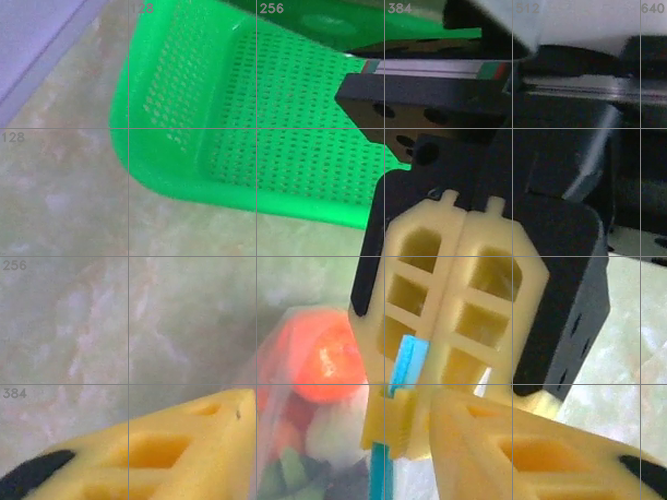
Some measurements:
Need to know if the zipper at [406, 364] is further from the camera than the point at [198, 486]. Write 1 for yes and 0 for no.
1

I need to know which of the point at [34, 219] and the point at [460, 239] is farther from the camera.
The point at [34, 219].

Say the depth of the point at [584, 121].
82 millimetres.

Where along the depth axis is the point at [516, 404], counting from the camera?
86 millimetres.

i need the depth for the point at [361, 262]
112 millimetres.

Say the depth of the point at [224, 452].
71 millimetres.

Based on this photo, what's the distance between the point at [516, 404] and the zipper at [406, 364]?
24 millimetres.

